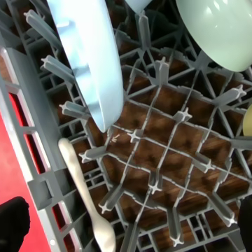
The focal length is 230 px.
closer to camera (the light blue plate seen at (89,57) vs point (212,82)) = the light blue plate seen at (89,57)
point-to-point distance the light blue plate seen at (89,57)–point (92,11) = 2.4 cm
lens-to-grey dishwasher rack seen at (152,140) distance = 28.8 cm
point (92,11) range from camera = 12.2 cm
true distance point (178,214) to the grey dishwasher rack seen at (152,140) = 10.3 cm
